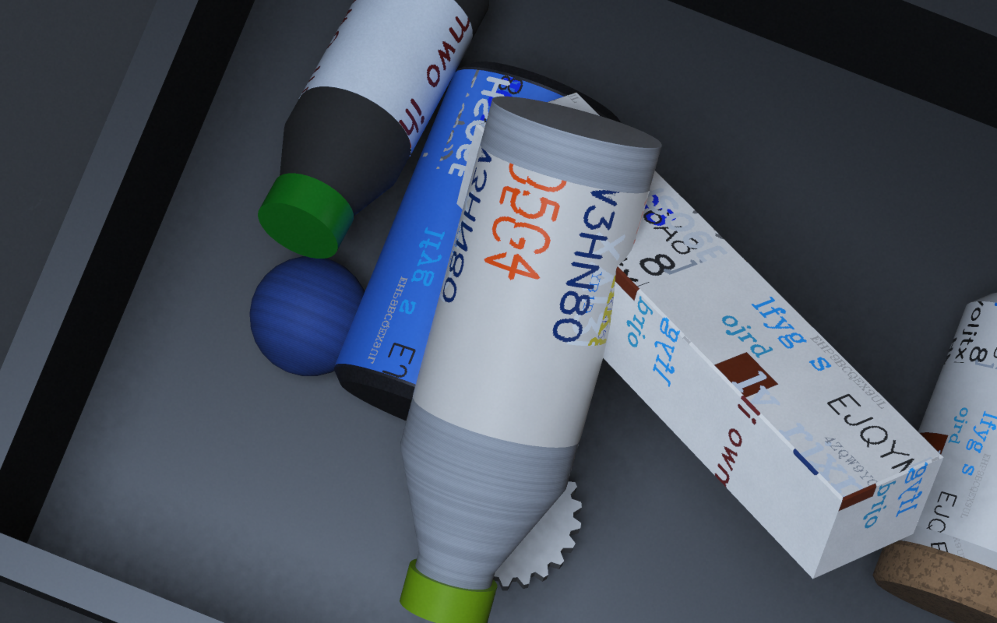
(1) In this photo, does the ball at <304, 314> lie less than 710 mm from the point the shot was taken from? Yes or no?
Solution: no
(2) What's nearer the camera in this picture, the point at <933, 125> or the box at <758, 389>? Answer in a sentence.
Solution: It's the box at <758, 389>.
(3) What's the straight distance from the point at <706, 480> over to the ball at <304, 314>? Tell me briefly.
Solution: approx 159 mm
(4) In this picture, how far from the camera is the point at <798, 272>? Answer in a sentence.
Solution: The camera is 1247 mm from the point at <798, 272>.
